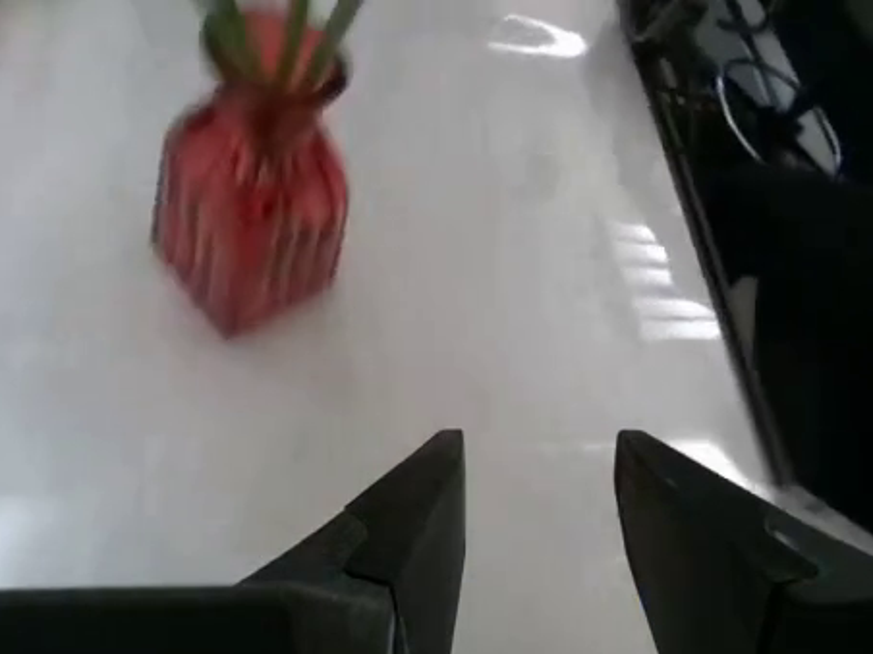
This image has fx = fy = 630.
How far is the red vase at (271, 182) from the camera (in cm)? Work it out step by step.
Physical span ≈ 5.6 cm
Endpoints: (161, 182), (344, 182)
Span in the image = 344 − 161 = 183 px
Distance from the camera = focal length × physical span / span in the image = 630 × 5.6 / 183 = 19.3 cm
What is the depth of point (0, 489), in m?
0.19
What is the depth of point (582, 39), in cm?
40.7
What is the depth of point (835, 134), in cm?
204.5
